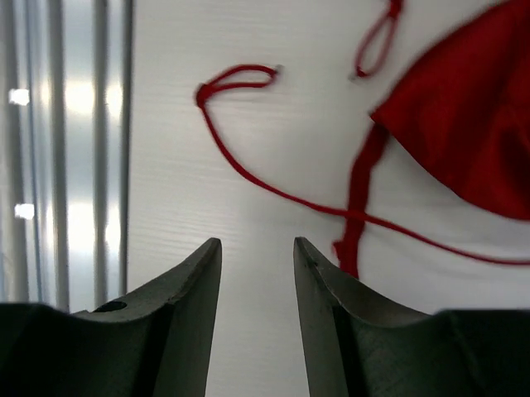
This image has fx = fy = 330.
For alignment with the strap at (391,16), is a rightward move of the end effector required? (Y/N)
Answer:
Y
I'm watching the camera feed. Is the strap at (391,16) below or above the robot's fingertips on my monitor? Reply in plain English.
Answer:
In the photo, the strap at (391,16) is above the robot's fingertips.
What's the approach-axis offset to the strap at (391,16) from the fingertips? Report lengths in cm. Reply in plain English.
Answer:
Counting only the direction the gripper points, the strap at (391,16) is ahead of the jaw tips by 12.4 cm.
